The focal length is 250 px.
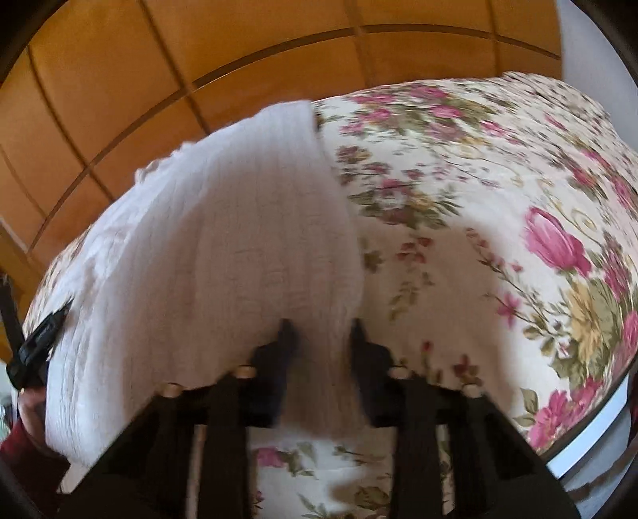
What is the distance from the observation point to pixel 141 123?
1.256 feet

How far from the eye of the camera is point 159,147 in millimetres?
447

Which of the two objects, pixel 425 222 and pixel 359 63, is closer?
pixel 425 222

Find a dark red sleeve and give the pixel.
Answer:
(19, 451)

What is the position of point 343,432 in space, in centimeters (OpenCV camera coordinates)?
(1.1, 7.7, 9.3)

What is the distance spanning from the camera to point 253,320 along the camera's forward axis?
0.400 feet

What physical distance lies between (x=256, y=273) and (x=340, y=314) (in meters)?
0.056

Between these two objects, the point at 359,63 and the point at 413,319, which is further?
the point at 359,63

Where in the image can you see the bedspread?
(498, 199)

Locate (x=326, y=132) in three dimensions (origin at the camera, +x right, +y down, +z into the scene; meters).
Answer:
(0.009, -0.164, 0.268)

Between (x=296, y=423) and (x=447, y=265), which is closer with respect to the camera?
(x=296, y=423)

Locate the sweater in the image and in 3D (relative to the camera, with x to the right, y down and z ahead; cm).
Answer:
(223, 247), at (-6.6, -1.3, 15.8)

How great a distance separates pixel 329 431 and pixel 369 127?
0.295 m

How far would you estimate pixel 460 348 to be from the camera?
99 millimetres

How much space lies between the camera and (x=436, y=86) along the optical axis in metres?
0.316

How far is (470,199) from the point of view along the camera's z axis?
0.486 feet

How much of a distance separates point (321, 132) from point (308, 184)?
13.1 cm

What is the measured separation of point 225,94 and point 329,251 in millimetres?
484

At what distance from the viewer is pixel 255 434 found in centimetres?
9.9

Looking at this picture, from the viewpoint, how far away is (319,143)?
22.9cm
